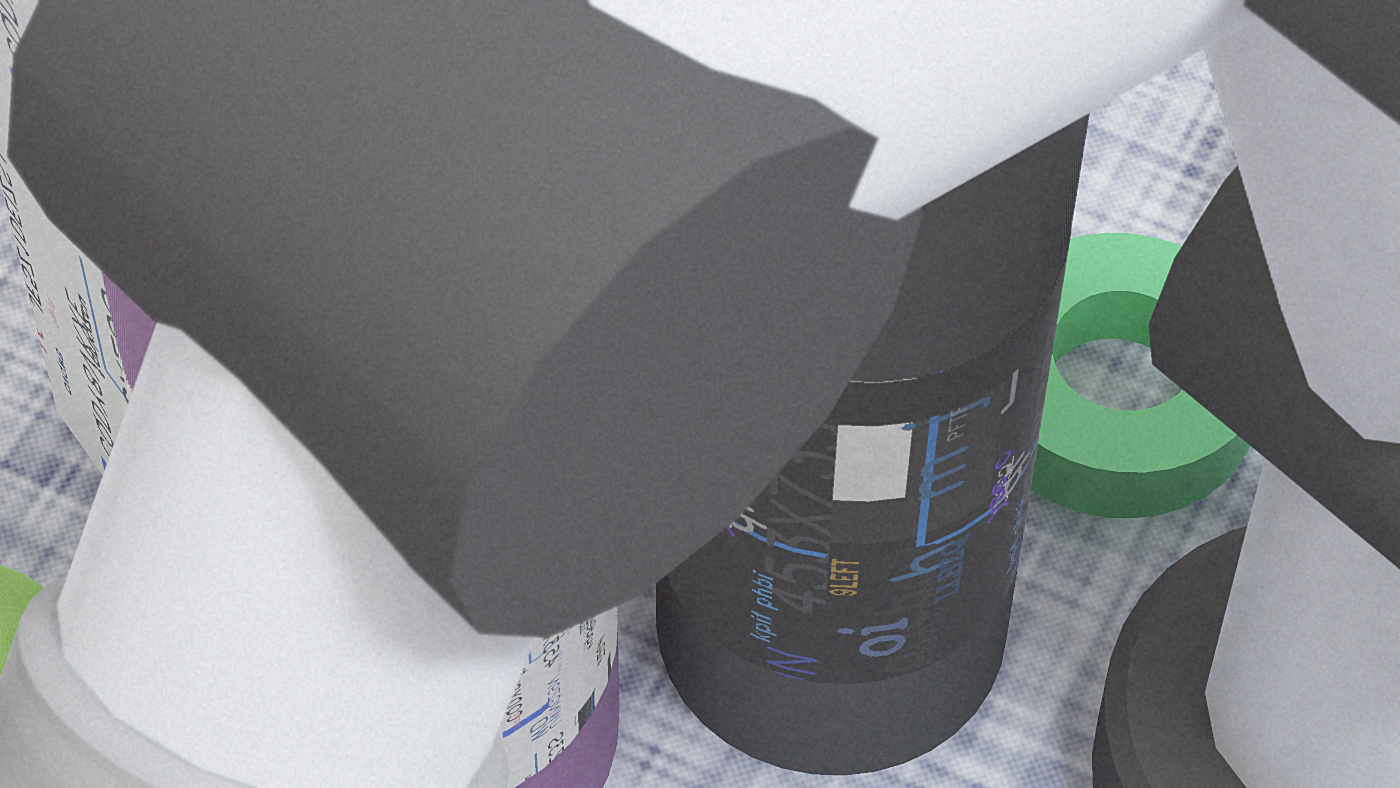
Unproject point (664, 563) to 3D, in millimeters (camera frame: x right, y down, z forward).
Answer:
(-4, 21, 449)

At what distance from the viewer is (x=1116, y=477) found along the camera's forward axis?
2.628 ft

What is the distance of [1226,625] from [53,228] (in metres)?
0.244

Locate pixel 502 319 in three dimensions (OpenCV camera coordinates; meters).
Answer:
(-0.021, -0.008, 0.392)

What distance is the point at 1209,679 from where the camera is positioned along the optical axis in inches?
29.35

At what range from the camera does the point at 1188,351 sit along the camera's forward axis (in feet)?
2.088

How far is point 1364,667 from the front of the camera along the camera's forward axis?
0.680 m

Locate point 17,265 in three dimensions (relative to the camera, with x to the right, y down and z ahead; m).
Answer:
(-0.157, -0.030, 0.850)

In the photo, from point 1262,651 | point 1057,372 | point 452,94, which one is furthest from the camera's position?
point 1057,372

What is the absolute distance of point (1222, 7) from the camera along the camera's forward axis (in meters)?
0.419

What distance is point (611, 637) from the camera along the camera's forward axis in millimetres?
738

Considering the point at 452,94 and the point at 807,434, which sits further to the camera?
the point at 807,434

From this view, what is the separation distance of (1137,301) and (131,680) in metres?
0.427

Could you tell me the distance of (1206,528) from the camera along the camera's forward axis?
2.669ft

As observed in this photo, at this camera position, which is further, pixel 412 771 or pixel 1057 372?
pixel 1057 372

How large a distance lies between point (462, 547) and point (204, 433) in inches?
1.61

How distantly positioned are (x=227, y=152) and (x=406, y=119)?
2.3cm

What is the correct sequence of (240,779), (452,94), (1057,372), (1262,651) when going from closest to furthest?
(452,94) → (240,779) → (1262,651) → (1057,372)

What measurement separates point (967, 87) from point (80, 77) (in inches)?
3.98

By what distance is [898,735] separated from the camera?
2.523 ft

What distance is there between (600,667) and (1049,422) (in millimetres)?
129

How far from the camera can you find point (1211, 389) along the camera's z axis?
640 millimetres

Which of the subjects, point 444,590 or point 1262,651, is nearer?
point 444,590
